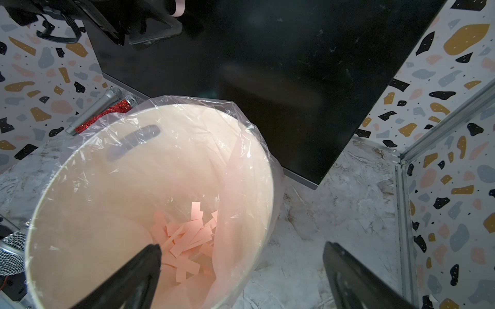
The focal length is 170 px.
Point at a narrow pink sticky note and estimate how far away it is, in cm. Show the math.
Position in the image: (157, 231)
Edges: (153, 225), (164, 241)
Size in the image = √((164 − 153)² + (241 − 225)²) = 19 px
Physical size ≈ 3.7 cm
Distance from the camera = focal length × physical size / size in the image = 170 × 3.7 / 19 = 33.1 cm
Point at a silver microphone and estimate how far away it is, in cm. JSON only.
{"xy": [112, 94], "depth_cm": 67.8}
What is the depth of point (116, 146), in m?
0.256
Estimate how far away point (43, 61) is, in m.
0.561
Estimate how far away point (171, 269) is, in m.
0.310
